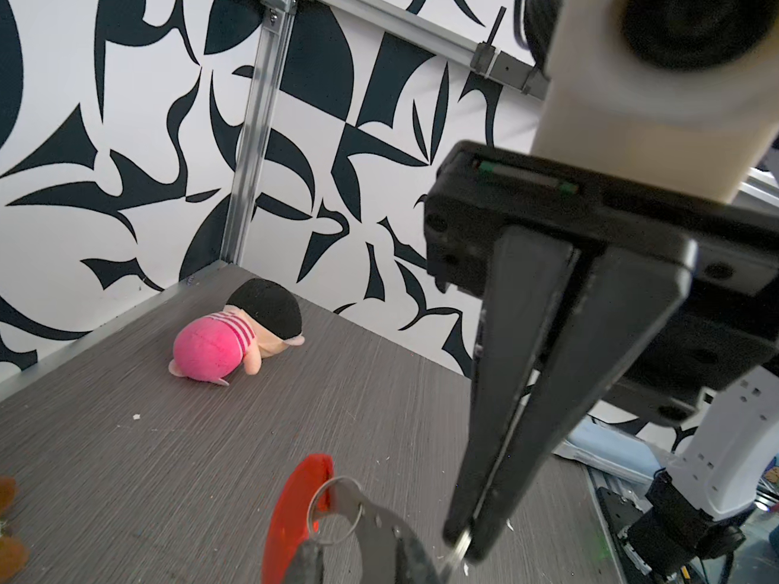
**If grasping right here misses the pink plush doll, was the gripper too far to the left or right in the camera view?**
right

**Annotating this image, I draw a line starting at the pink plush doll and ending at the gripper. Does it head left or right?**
right

